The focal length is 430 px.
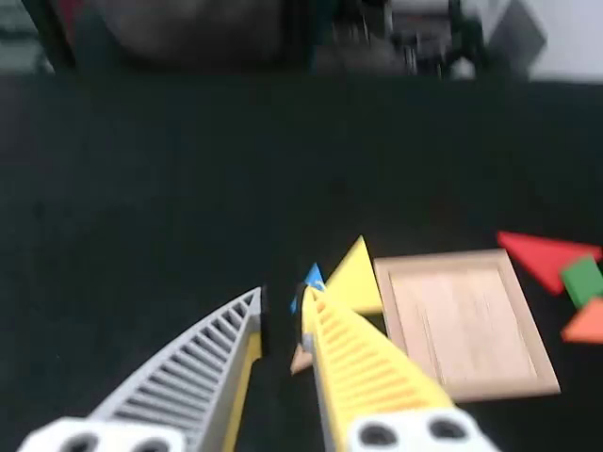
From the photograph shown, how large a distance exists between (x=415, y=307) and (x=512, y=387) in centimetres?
9.3

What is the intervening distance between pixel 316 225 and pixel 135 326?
182mm

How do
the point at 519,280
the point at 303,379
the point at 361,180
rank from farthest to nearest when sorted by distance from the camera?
the point at 361,180
the point at 519,280
the point at 303,379

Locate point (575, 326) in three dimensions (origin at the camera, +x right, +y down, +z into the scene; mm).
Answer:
(239, 89, 361)

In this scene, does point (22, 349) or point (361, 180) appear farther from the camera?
point (361, 180)

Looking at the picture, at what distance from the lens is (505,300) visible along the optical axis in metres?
0.37

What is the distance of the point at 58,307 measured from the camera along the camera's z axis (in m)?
0.36

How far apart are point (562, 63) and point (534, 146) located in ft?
2.42

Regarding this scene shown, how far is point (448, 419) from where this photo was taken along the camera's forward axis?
74 millimetres

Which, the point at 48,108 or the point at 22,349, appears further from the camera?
the point at 48,108

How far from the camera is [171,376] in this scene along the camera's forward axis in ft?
0.29

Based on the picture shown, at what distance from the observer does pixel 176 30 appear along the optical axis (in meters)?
0.61

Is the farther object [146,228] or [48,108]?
[48,108]

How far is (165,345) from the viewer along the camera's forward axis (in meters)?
0.34

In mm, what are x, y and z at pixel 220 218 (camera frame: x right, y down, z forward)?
(-68, -2, 412)

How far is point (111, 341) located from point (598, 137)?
0.55m

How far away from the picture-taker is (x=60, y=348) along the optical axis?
342 mm

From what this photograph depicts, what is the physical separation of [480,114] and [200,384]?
0.50 metres

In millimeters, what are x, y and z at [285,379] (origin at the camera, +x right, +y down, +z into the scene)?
(-4, 124, 333)

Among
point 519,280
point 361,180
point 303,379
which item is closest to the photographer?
point 303,379

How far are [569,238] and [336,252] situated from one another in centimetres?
22.4

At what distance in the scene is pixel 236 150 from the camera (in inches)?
18.05

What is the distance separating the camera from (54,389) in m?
0.33
